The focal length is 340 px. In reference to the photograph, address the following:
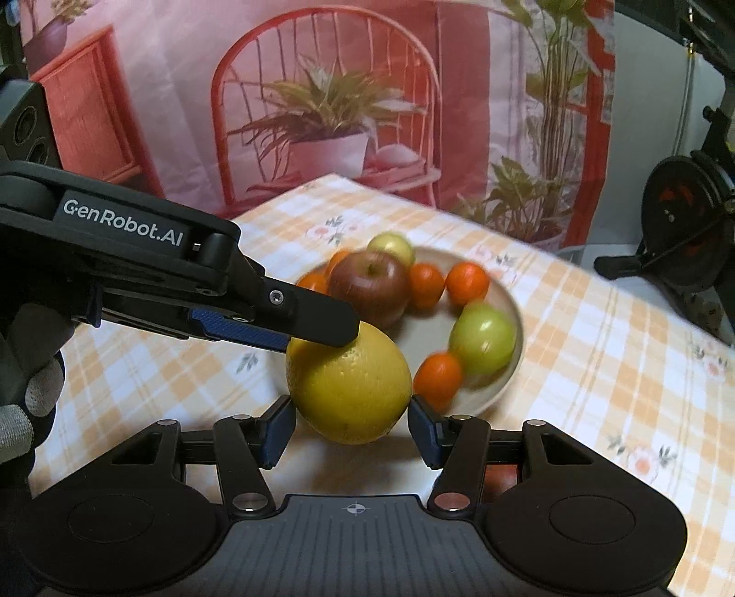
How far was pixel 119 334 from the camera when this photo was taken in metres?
0.323

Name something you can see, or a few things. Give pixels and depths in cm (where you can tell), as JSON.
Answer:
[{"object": "red apple", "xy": [499, 478]}, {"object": "lemon", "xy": [349, 386], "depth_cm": 12.3}, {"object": "plate", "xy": [508, 299], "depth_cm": 25.5}]

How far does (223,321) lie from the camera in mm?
155

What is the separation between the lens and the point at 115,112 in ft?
1.324

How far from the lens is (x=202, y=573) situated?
0.124ft

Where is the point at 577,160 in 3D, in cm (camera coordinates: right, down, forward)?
(54.8, -39.0, 63.1)

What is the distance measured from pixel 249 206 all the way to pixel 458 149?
433 millimetres

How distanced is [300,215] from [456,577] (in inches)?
18.46

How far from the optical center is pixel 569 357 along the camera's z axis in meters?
0.237

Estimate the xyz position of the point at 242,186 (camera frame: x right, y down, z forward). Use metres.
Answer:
(-0.202, -0.250, 0.581)

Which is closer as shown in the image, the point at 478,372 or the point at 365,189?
the point at 478,372

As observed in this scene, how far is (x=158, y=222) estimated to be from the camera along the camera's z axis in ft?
0.245

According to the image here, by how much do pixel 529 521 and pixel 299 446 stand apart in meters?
0.190

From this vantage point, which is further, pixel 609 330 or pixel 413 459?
pixel 609 330

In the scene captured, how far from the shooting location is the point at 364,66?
467 mm

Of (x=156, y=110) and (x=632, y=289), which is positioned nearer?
(x=156, y=110)

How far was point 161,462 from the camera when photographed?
0.064 metres

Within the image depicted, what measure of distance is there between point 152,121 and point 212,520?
0.635 m
